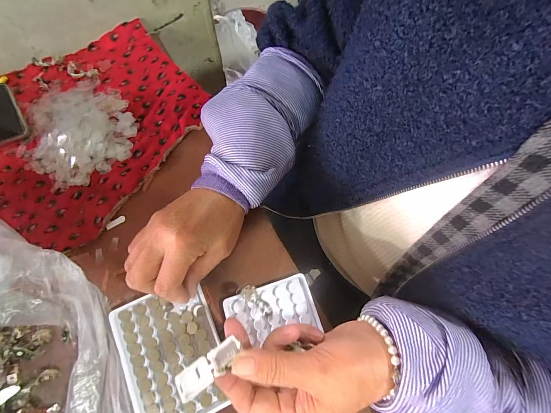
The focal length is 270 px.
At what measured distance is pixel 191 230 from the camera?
0.238m

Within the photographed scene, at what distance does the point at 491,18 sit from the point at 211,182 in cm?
24.0

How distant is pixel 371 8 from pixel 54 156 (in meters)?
0.390

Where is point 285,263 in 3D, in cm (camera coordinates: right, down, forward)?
(1.1, 6.8, 31.8)

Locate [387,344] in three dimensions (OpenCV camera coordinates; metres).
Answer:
(0.087, 0.107, 0.211)

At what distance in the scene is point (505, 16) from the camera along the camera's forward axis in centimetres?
15.8

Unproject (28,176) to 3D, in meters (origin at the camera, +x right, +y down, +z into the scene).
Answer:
(-0.310, -0.038, 0.337)

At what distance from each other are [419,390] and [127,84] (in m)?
0.477

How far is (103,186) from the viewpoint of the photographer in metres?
0.335

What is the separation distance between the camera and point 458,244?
22.5cm

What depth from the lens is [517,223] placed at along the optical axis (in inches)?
7.21

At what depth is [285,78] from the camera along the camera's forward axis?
0.298 meters

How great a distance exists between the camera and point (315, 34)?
28.5 centimetres

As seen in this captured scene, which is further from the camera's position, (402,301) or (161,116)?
(161,116)

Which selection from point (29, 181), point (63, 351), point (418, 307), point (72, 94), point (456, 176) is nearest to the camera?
point (456, 176)

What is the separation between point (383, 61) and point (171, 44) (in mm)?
422

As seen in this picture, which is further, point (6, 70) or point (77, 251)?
point (6, 70)

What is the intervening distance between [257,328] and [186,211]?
0.145 meters

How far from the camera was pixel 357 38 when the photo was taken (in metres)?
0.218

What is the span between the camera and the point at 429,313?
22.8cm

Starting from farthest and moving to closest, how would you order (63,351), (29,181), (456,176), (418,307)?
(29,181)
(63,351)
(418,307)
(456,176)

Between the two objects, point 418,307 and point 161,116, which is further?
point 161,116

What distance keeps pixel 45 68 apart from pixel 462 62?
0.510 meters
